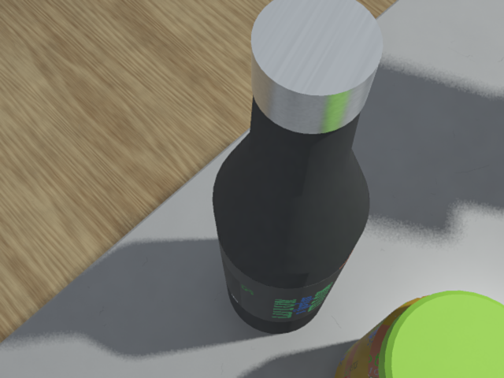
The actual distance between the bottle at x=297, y=162 and point x=283, y=309 is close to 5.0 inches.
The camera sees point x=498, y=376 at a depth of 7.7 inches.
The scene depth at point x=194, y=318 is 13.0 inches.
Checking point x=328, y=40 against the bottle at x=297, y=162, the farther from the camera turns out to be the bottle at x=297, y=162.
From point x=291, y=368 to point x=241, y=126 it is 31.4 inches.
